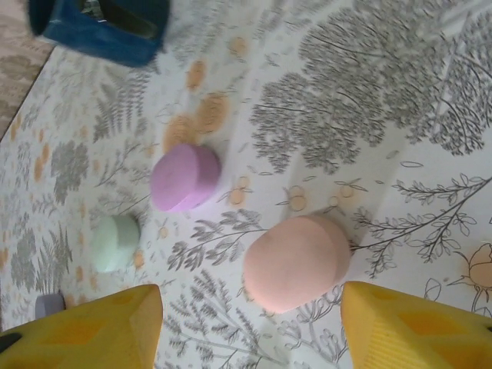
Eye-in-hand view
For a two-finger grasp, how wide is the pink pebble @ 297,261? Use centimeters. Answer in JSON.
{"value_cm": 4.0}
Actual length of the pink pebble @ 297,261, please. Use centimeters. Answer in JSON.
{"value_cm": 6.2}
Which one is more distant from the lens: the pink pebble @ 297,261 or the purple pebble @ 184,178? Answer in JSON.
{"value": "purple pebble"}
